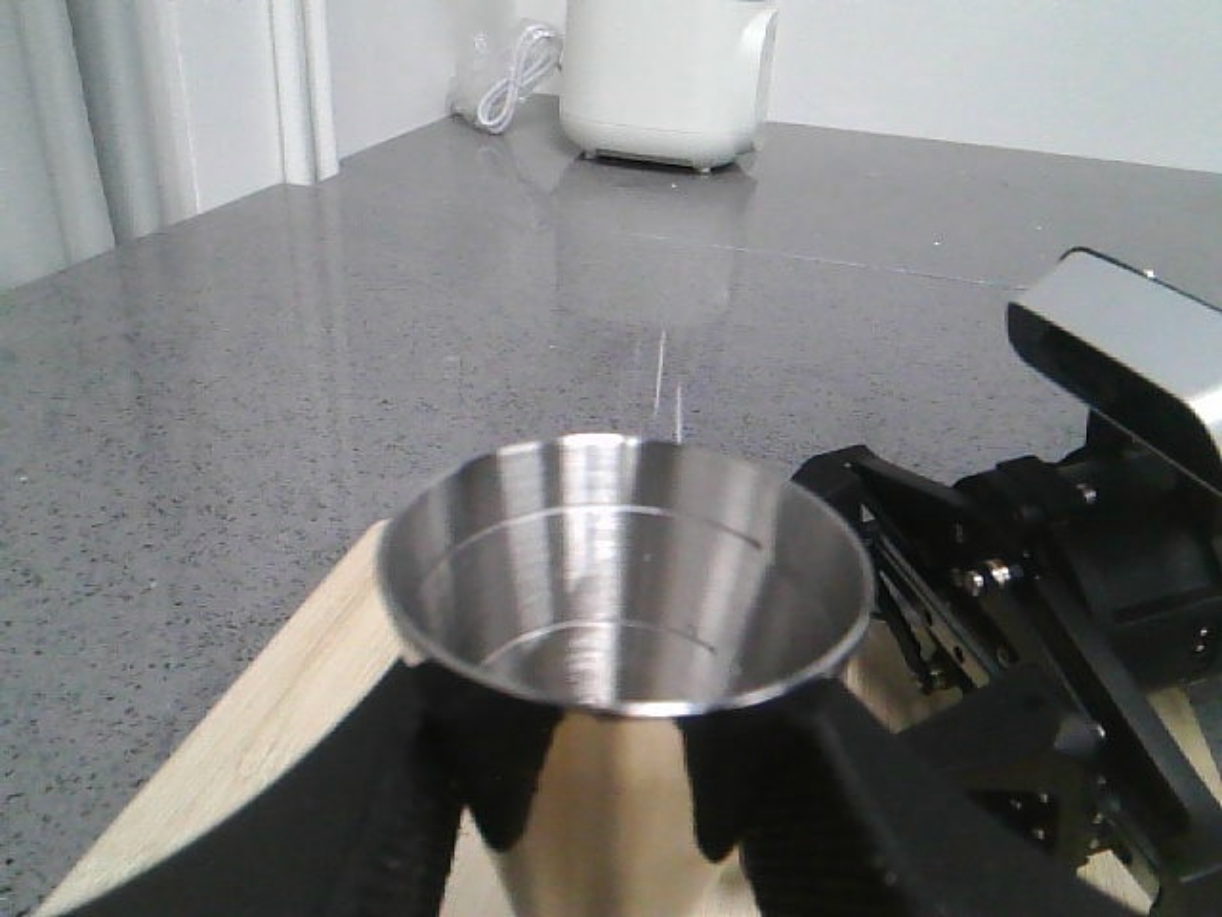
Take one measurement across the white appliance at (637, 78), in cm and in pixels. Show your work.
Actual size: about 20.3 cm
Edges: (564, 73), (766, 88)
Size in pixels = sqrt((766 - 564)^2 + (88 - 73)^2) = 203 px
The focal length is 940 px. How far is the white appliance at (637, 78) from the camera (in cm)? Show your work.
Depth = focal length * actual size / size in pixels = 940 * 20.3 / 203 = 94.0 cm
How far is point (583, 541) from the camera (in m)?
0.11
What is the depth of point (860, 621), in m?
0.09
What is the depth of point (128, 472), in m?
0.40
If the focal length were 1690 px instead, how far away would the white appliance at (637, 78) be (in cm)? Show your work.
Depth = focal length * actual size / size in pixels = 1690 * 20.3 / 203 = 169.0 cm
